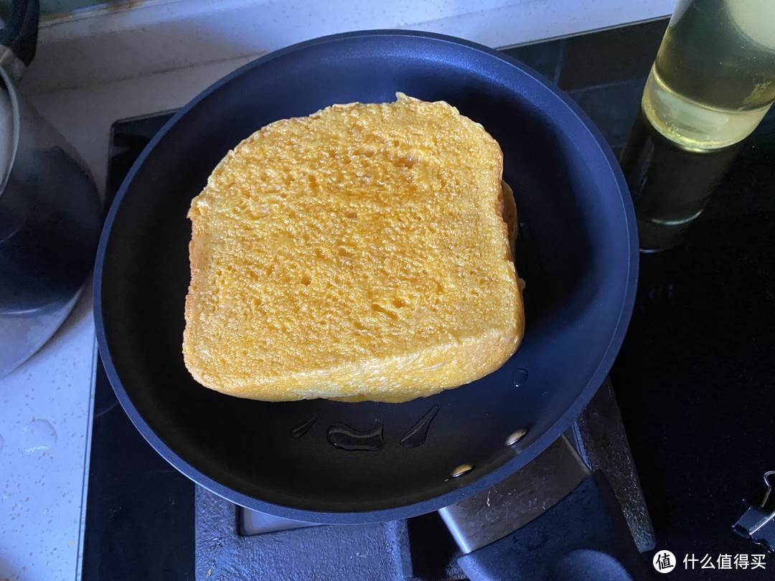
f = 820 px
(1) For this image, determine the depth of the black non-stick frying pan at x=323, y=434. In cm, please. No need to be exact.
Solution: Approx. 35 cm
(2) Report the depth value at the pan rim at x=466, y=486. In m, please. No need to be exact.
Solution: Approx. 0.29 m
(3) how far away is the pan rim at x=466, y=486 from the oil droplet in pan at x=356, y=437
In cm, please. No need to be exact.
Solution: Approx. 7 cm
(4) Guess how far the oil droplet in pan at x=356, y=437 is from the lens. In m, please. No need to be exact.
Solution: Approx. 0.35 m
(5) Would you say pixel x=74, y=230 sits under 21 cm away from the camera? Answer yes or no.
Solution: No
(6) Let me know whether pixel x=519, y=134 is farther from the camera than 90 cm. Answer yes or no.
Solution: No
